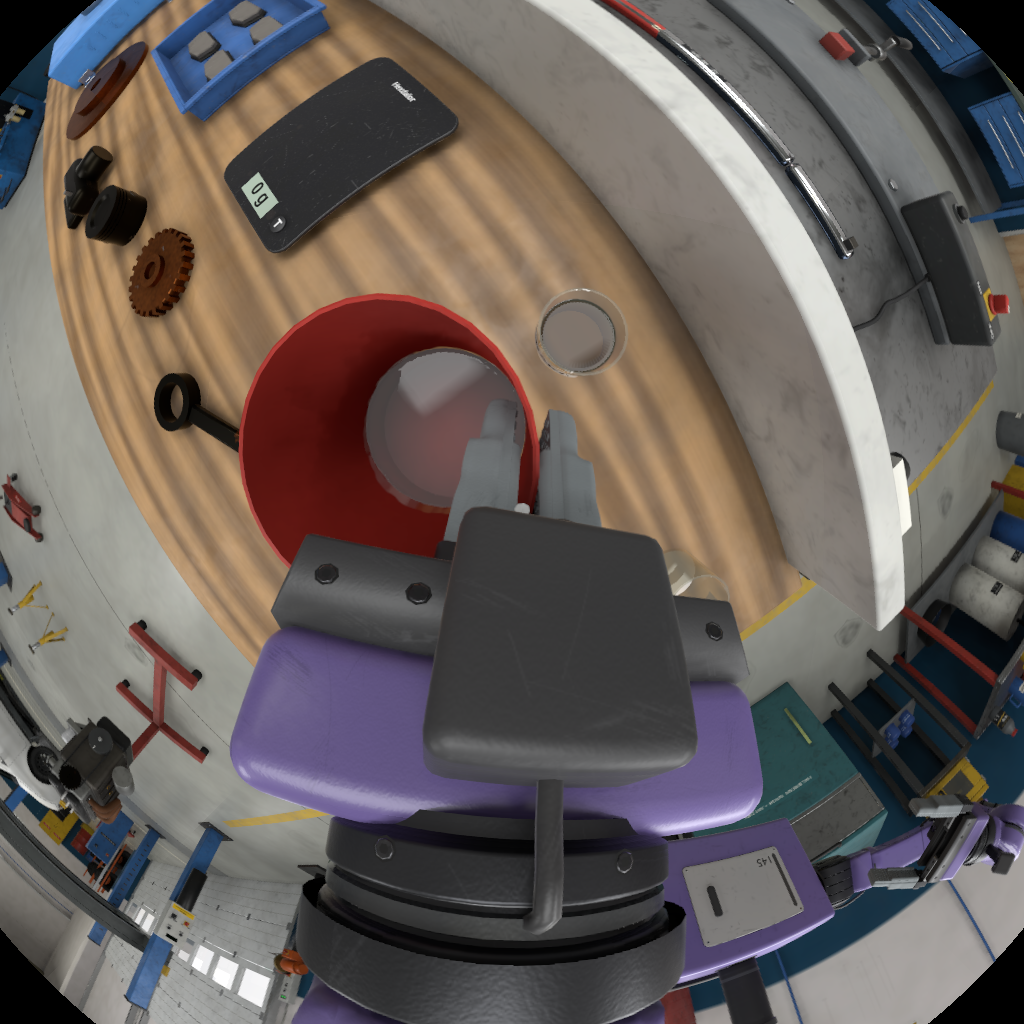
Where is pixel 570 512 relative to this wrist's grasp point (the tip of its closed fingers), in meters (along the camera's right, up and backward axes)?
(0.010, -0.031, 0.050)

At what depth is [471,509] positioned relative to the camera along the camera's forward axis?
0.057 metres

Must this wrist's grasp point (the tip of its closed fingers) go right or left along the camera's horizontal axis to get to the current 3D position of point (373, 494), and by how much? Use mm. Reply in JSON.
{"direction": "left", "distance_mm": 84}

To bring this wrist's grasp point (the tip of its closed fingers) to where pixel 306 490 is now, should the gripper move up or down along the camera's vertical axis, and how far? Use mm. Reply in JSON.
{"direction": "down", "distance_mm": 21}

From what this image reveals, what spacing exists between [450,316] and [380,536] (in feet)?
0.387

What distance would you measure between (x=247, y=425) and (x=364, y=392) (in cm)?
9.6

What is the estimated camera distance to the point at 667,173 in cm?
17.7

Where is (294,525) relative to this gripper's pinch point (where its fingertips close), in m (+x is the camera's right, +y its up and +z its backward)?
(-0.095, -0.036, 0.008)

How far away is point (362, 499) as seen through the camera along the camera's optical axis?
0.205 metres

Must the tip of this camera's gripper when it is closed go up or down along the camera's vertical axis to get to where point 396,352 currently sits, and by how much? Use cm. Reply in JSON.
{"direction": "up", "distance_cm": 5.4}

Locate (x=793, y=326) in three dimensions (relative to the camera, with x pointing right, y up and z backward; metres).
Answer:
(0.170, 0.112, -0.180)

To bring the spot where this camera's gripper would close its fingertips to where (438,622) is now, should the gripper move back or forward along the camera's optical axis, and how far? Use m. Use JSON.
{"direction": "back", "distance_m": 0.090}

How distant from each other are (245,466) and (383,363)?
10.3 cm

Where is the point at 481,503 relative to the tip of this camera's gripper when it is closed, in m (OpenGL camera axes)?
(-0.013, -0.029, 0.054)

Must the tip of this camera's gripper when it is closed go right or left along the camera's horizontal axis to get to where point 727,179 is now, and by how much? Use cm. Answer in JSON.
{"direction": "right", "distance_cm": 11.4}

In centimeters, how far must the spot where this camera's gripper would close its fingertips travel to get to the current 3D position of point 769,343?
19.8

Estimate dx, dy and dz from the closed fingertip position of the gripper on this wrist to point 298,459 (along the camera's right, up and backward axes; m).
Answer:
(-0.101, -0.007, -0.005)

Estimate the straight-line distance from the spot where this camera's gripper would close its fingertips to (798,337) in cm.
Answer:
18.7

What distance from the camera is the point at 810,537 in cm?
30.0

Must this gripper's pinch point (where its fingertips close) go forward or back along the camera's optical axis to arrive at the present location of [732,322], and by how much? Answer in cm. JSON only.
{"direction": "forward", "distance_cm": 8.5}
